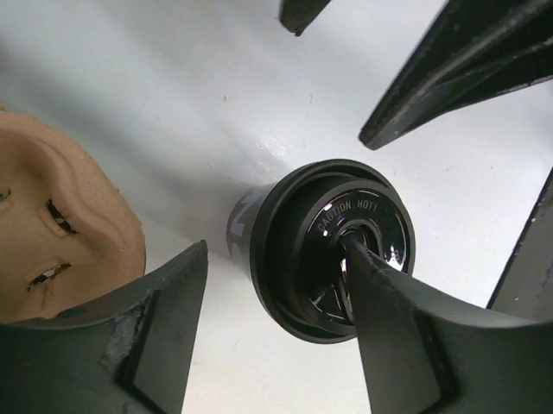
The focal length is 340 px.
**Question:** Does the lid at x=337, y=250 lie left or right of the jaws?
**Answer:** I'd say right.

